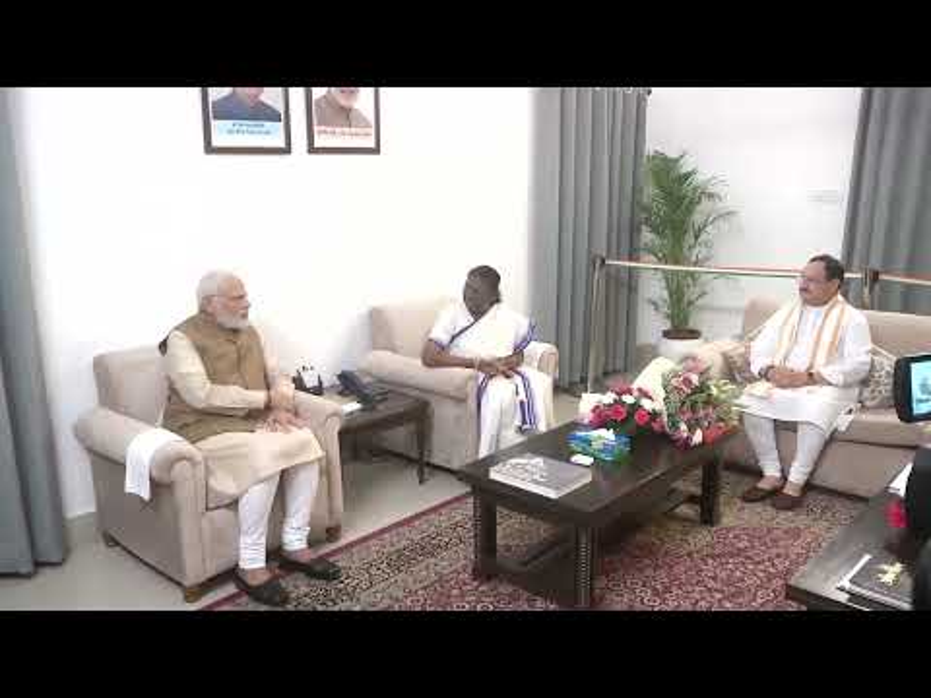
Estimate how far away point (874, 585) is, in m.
1.709
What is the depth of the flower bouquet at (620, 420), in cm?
278.3
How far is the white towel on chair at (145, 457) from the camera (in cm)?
241.2
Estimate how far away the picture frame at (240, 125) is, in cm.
316.4
